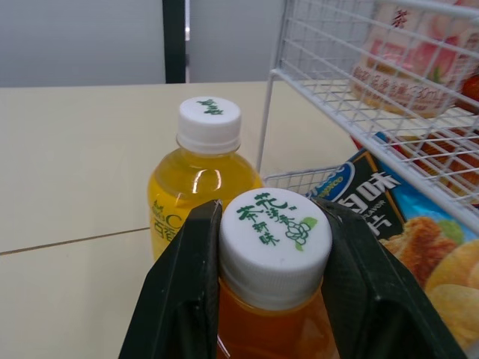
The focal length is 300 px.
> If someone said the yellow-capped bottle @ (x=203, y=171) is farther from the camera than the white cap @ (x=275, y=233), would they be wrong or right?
Right.
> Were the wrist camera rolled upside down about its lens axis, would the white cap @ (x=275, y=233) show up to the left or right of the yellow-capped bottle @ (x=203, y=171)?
Left.
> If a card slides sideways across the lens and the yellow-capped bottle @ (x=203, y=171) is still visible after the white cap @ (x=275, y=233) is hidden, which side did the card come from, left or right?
Right.
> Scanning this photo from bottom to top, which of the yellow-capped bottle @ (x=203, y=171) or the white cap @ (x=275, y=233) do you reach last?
The yellow-capped bottle.
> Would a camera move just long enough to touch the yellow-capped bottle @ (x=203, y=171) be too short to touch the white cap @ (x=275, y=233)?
No.
